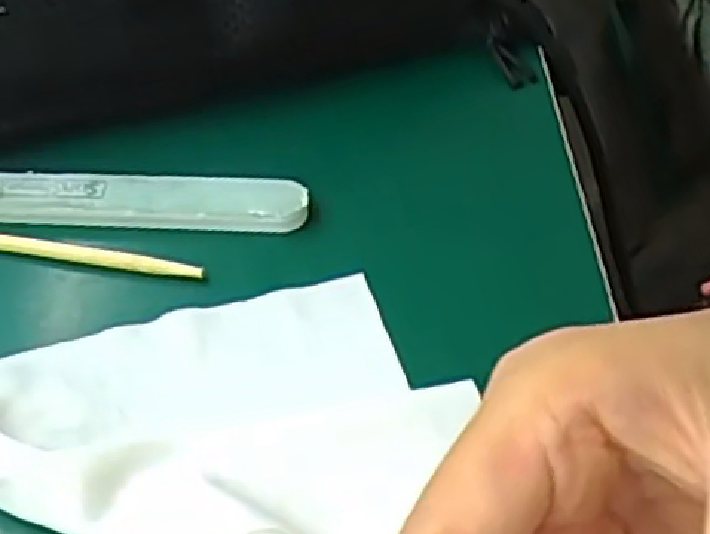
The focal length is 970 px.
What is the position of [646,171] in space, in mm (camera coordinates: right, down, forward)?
(389, -126, 1333)

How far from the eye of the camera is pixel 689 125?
1312 millimetres

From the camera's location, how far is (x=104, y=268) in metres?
0.31

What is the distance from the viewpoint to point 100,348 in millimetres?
287

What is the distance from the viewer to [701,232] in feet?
4.13

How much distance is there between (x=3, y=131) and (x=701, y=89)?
3.678 feet

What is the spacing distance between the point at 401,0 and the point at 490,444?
0.850 ft

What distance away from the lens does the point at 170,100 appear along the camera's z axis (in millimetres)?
360

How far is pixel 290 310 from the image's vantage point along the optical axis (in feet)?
0.98

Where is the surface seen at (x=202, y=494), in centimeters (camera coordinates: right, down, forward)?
(-3.9, 5.8, 24.3)

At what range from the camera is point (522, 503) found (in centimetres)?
16.5

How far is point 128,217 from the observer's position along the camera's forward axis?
325 mm

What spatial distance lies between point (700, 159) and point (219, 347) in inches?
44.66

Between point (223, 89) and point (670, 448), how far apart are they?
0.791 ft

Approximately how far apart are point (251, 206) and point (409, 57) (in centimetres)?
11.3

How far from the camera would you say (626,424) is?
172 mm

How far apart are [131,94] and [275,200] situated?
0.08 meters

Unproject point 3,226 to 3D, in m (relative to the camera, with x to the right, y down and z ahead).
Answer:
(-0.120, -0.014, 0.323)
